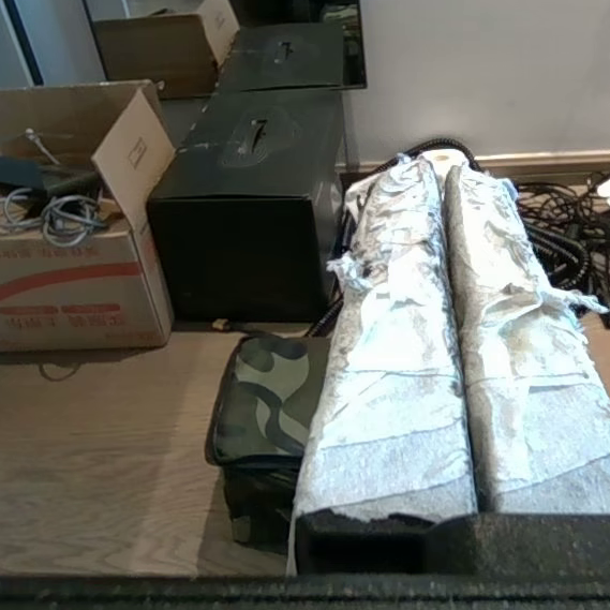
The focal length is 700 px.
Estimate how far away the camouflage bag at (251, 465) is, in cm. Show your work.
Physical size ≈ 24.1 cm
Edges: (235, 539), (281, 337)
Apparent size = √((281 - 235)² + (539 - 337)²) = 207 px
Distance from the camera = focal length · physical size / apparent size = 700 · 24.1 / 207 = 81.5 cm
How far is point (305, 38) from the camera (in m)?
1.532
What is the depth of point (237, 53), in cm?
147.9
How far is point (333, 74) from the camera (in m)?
1.353
